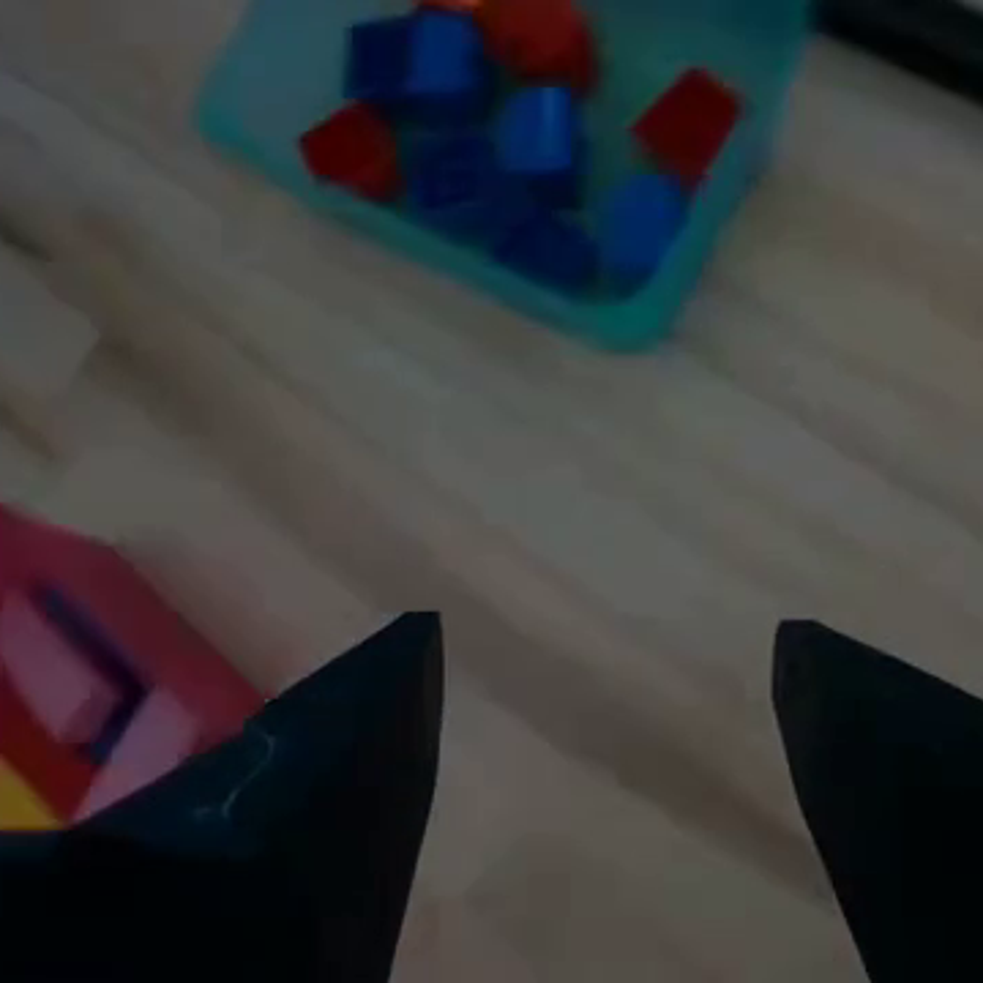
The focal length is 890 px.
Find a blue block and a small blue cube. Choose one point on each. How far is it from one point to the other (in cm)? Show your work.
Blue block: at (645, 203), depth ~ 30.0 cm
Small blue cube: at (542, 151), depth ~ 31.1 cm
Gap across the image ~ 4.1 cm
Depth gap = 31.1 - 30.0 = 1.1 cm
Distance = sqrt(gap across the image**2 + depth gap**2) = sqrt(4.1**2 + 1.1**2) = 4.2 cm
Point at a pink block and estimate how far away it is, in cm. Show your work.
Position in the image: (69, 694)
Edge pixels: (19, 698), (69, 648)
Apparent size = sqrt((69 - 19)**2 + (698 - 648)**2) = 71 px
True size ~ 2.6 cm
Depth = focal length * true size / apparent size = 890 * 2.6 / 71 = 32.6 cm
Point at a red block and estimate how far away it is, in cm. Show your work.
Position in the image: (681, 132)
Edge pixels: (657, 163), (728, 91)
Apparent size = sqrt((728 - 657)**2 + (163 - 91)**2) = 101 px
True size ~ 3.4 cm
Depth = focal length * true size / apparent size = 890 * 3.4 / 101 = 30.0 cm
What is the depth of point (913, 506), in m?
0.297
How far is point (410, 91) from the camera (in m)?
0.331
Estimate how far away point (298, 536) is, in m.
0.347
